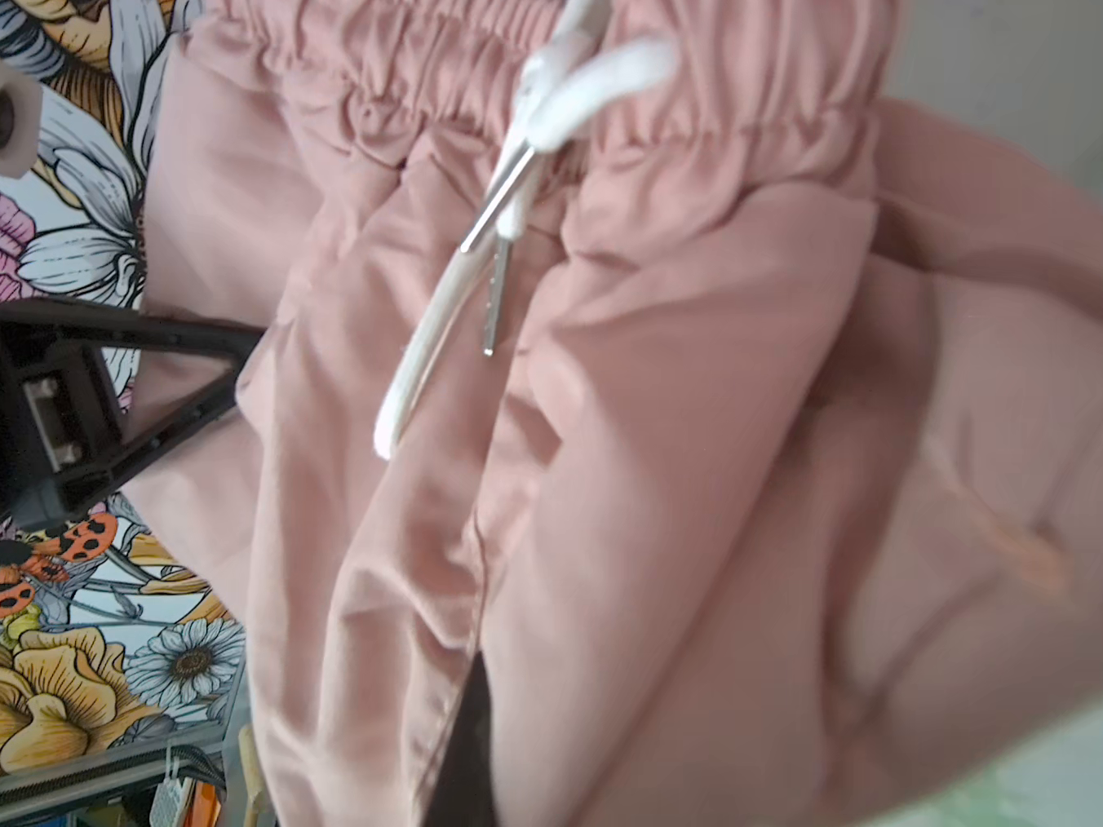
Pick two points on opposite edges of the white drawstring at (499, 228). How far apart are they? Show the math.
Real span: about 7.7 cm
Endpoints: (373, 434), (609, 51)
Span in the image = sqrt((609 - 373)^2 + (434 - 51)^2) = 450 px
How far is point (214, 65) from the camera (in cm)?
14.5
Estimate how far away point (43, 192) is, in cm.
37.1
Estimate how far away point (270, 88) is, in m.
0.14
